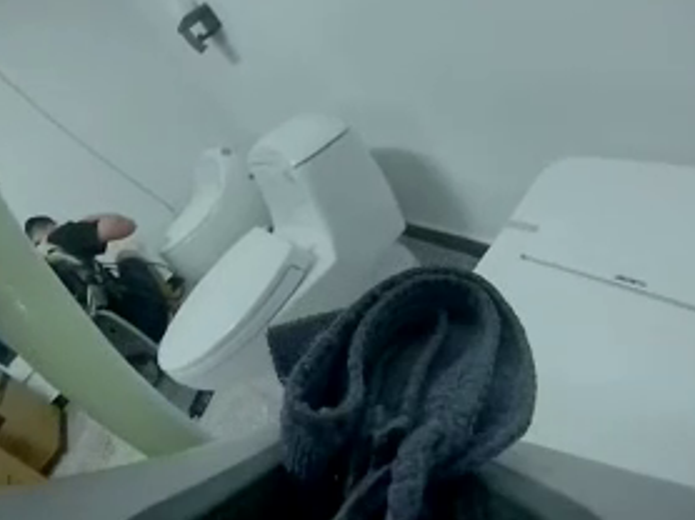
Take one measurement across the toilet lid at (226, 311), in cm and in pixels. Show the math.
Actual size ≈ 42.0 cm
Endpoints: (172, 373), (289, 240)
Size in the image = sqrt((289 - 172)^2 + (373 - 240)^2) = 177 px
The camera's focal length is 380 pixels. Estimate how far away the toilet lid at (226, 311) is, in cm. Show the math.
Distance = focal length * actual size / size in the image = 380 * 42.0 / 177 = 90.2 cm
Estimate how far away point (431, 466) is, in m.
0.07
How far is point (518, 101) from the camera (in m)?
0.65
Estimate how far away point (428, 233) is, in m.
1.35
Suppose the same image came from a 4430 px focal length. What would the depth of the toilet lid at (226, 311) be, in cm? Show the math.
Distance = focal length * actual size / size in the image = 4430 * 42.0 / 177 = 1051.2 cm
